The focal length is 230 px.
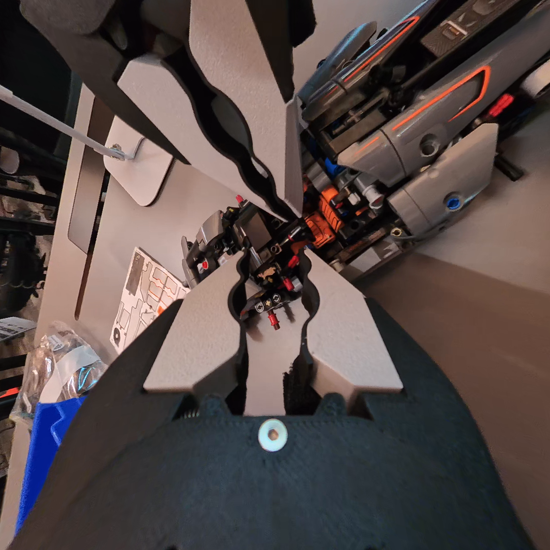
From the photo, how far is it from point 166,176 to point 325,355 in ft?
0.978

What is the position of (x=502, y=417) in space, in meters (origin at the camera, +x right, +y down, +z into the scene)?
(0.123, 0.077, 0.124)

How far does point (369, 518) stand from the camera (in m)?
0.039

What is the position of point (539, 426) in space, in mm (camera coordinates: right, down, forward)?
(135, 77, 117)

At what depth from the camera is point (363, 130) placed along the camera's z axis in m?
0.108

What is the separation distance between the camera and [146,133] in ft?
0.364

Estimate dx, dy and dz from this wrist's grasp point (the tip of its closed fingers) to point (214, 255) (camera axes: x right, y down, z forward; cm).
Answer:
(-5.0, -0.1, 3.7)

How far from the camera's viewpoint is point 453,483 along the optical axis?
4.3 cm

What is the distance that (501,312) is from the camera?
126mm

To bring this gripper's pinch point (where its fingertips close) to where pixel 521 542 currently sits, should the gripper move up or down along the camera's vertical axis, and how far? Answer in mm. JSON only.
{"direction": "down", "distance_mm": 61}

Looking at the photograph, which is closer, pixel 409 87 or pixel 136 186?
pixel 409 87

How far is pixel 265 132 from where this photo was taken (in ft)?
0.330

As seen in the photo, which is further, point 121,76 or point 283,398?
point 283,398

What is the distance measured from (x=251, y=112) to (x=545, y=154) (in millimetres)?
152

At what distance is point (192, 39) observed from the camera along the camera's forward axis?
0.081m

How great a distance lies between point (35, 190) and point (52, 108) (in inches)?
89.91

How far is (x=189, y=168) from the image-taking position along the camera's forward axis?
0.263m

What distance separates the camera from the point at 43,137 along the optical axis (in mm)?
840

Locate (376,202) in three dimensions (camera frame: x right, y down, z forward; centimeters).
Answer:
(5.2, -3.7, 11.8)

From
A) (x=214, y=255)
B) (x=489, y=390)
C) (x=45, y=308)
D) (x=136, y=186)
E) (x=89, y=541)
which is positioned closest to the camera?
(x=89, y=541)

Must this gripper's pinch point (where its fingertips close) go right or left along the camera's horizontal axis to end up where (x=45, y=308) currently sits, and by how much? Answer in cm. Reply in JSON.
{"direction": "left", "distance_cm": 48.0}

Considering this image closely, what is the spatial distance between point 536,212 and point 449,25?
99 mm

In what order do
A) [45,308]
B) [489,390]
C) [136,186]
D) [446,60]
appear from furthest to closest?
[45,308] → [136,186] → [489,390] → [446,60]

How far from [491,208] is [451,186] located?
5.1 centimetres

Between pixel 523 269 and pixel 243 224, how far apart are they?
0.164 metres

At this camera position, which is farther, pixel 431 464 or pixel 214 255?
pixel 214 255

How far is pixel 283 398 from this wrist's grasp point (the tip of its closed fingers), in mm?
126
